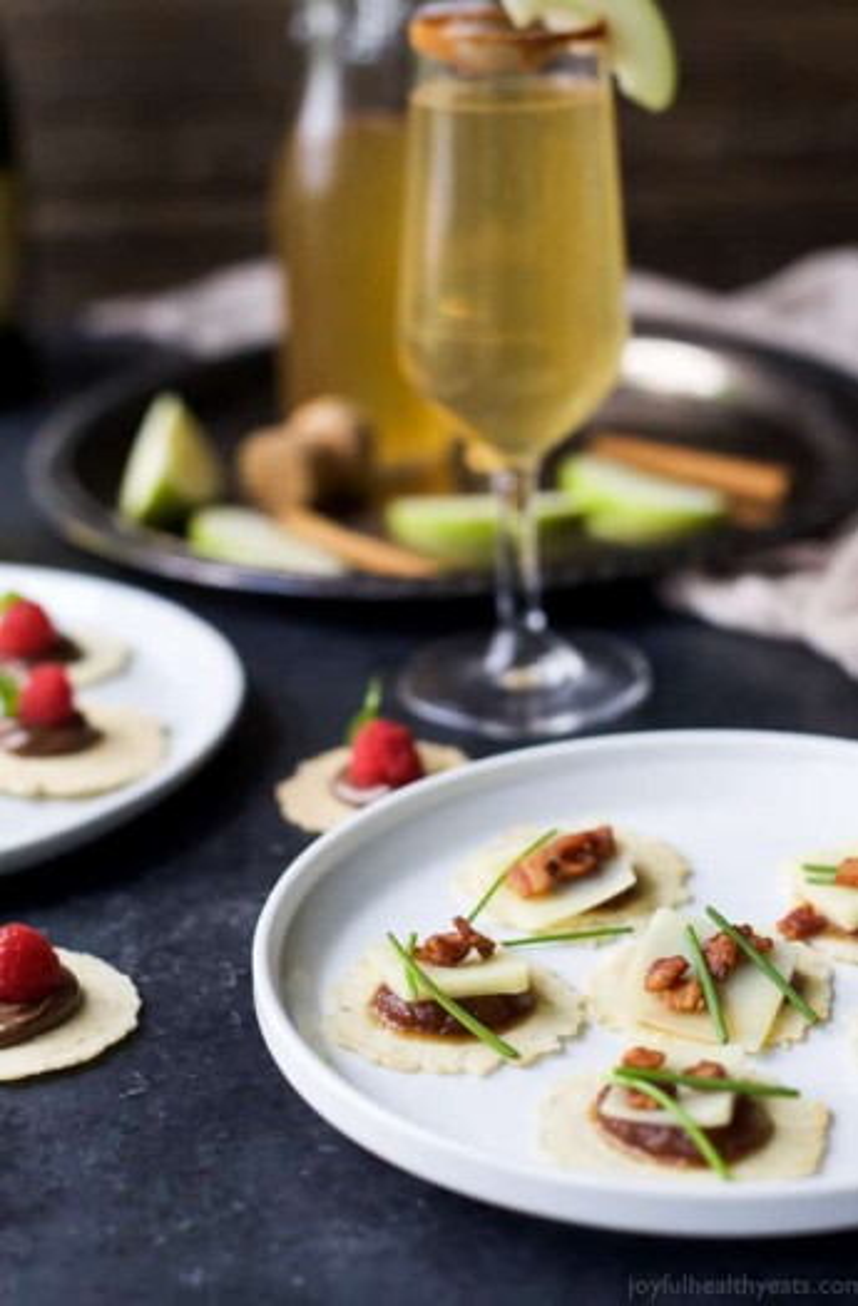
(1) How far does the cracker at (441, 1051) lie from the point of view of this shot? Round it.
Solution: 74 centimeters, roughly.
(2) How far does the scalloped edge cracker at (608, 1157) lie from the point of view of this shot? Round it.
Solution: 70 centimeters, roughly.
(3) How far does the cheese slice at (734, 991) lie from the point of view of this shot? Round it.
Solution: 75 centimeters, roughly.
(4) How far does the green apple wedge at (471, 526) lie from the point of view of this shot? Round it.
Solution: 112 centimeters, roughly.
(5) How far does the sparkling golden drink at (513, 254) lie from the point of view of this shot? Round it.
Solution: 95 centimeters, roughly.
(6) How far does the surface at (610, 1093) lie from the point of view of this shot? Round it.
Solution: 71 centimeters, roughly.
